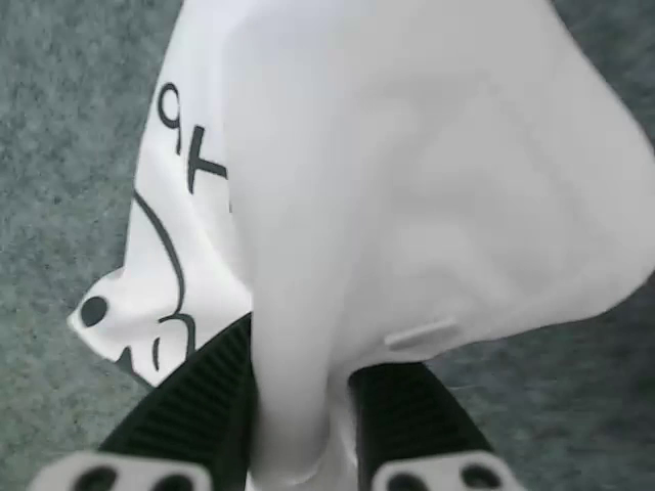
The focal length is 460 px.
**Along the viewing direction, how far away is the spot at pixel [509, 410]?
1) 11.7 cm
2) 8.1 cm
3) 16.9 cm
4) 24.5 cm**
3

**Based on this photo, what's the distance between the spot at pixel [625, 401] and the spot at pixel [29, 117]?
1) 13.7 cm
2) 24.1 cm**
2

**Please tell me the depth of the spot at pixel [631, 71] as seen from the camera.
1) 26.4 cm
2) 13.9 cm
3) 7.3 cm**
2

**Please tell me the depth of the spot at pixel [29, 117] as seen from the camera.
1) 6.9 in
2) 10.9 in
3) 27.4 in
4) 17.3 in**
1

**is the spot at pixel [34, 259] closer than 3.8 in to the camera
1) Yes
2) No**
2

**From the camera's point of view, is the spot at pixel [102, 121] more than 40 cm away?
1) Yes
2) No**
2

